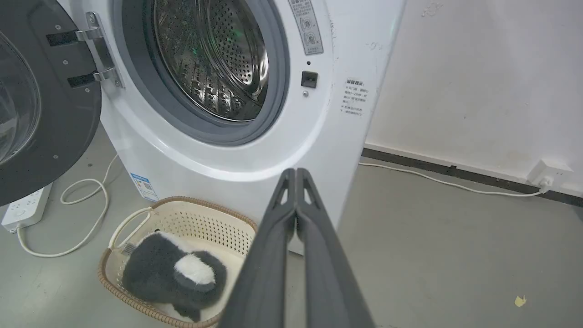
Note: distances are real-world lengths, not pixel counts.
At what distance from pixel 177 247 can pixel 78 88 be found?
392mm

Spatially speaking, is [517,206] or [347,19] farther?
[517,206]

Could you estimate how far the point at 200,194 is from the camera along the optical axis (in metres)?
0.60

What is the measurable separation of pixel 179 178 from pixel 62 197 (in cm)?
57.9

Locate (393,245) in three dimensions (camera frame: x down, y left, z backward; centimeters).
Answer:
(20.4, -31.6, -69.8)

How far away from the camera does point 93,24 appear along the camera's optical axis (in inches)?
16.65

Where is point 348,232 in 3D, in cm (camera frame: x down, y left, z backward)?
(16.9, -18.2, -72.7)

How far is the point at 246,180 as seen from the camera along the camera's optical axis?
51.7cm

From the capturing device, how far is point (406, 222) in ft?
2.47

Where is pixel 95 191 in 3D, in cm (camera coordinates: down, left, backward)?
(4.3, 72.8, -80.7)

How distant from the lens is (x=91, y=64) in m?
0.44

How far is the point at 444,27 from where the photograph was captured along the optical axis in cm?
63.3

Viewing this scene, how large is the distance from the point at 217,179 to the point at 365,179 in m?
0.58

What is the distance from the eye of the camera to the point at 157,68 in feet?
1.68

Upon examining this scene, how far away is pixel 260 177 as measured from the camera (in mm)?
499

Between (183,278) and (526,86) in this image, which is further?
(526,86)

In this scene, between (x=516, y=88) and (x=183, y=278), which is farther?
(x=516, y=88)

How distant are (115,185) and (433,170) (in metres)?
1.23

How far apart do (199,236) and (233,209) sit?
0.492ft

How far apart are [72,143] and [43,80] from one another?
13.0 cm

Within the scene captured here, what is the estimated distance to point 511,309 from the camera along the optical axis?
22.25 inches

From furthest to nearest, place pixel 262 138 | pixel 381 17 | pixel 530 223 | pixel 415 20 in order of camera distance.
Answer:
pixel 530 223 > pixel 415 20 > pixel 262 138 > pixel 381 17

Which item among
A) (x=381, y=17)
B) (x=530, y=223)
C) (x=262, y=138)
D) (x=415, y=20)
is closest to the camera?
(x=381, y=17)
